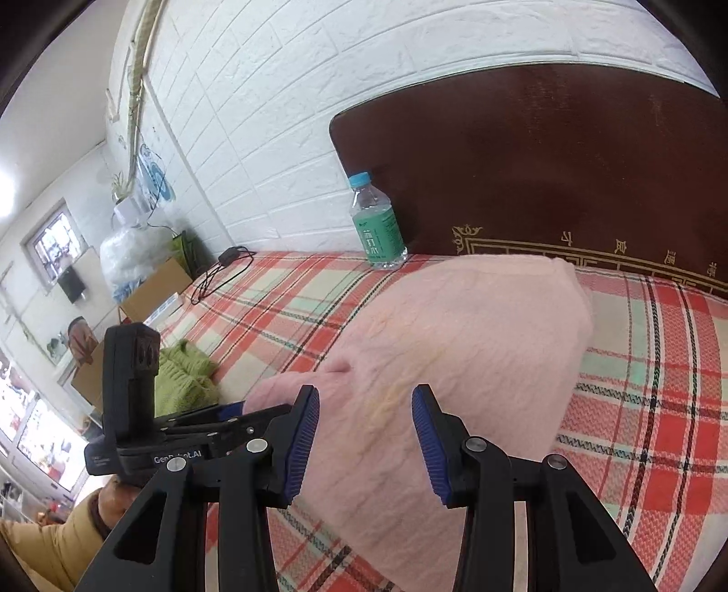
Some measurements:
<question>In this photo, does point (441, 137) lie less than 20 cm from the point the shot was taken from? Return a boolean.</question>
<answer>False</answer>
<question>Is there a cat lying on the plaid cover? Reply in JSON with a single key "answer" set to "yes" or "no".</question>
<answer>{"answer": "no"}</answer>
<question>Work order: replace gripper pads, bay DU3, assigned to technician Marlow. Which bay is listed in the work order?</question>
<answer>The work order lists bay DU3.</answer>
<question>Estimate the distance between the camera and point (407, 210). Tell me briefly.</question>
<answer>Somewhere near 40.2 cm.</answer>
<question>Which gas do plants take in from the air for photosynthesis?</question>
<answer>Plants take in carbon dioxide for photosynthesis.</answer>
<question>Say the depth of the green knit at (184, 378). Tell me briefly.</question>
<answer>Roughly 33.5 cm from the viewpoint.</answer>
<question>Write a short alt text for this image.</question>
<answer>A black gripper reaches toward a pink cloth lying on a red plaid cover.</answer>
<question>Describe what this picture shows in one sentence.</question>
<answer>A black two-fingered gripper is held in front of a pink cloth on a plaid-covered surface, with a plastic bottle and a dark brown panel against a white brick-patterned wall behind it.</answer>
